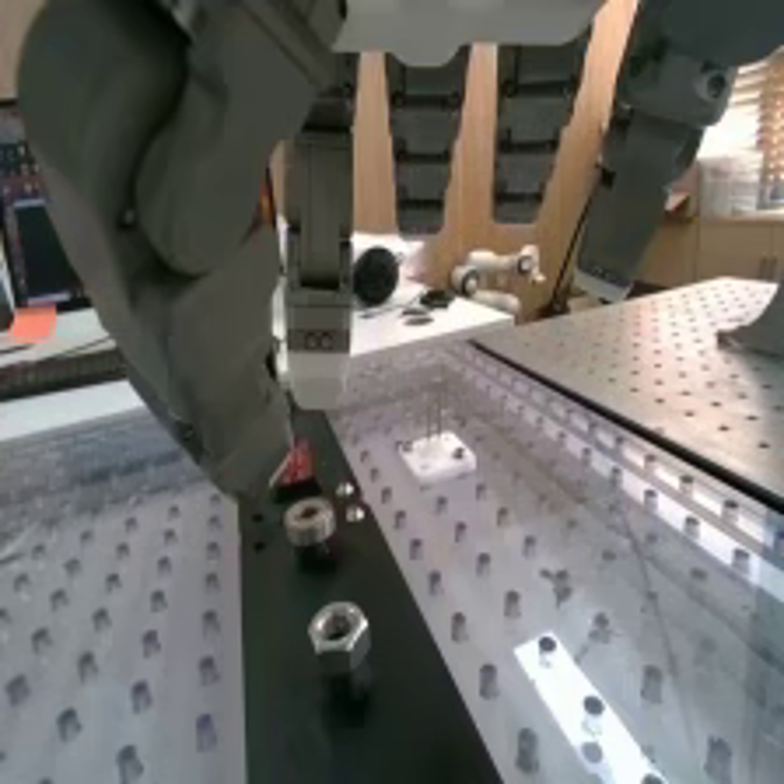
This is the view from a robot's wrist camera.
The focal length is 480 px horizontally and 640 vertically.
The real width of the rounder-looking nut at pixel 337,631 is roughly 19 millimeters.
The rounder-looking nut at pixel 337,631 has a depth from the camera of 170 millimeters.
